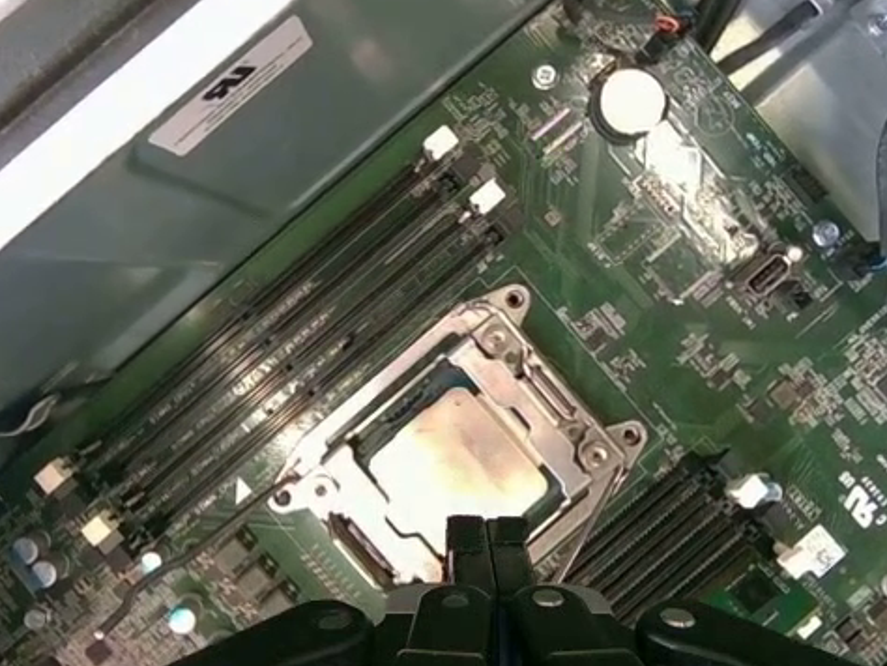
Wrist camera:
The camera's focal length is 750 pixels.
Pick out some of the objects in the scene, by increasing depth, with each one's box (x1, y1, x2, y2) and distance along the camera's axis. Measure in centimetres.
1. black cable: [95, 479, 286, 640]; 20.2 cm
2. black RAM slot: [571, 455, 773, 621]; 22.6 cm
3. black RAM slot: [125, 206, 457, 475]; 22.8 cm
4. black cable: [719, 2, 820, 75]; 24.6 cm

